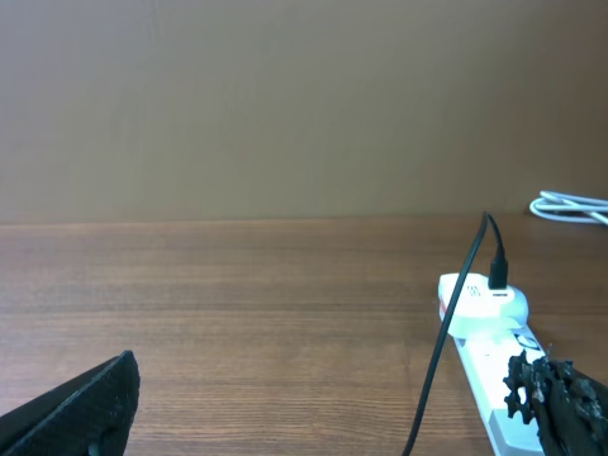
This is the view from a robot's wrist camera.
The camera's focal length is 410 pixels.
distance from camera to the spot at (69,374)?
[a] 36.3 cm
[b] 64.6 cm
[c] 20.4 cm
a
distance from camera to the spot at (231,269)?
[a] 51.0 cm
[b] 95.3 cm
a
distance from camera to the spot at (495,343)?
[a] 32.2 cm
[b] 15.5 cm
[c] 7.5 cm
a
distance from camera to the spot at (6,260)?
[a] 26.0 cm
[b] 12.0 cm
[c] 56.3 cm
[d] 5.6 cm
c
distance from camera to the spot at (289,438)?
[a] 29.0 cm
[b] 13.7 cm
a
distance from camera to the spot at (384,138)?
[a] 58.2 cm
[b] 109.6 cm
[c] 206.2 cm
a
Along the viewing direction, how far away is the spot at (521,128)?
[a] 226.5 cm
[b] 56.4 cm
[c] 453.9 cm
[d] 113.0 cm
b
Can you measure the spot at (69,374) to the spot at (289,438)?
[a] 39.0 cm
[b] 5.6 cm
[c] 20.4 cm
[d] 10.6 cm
c
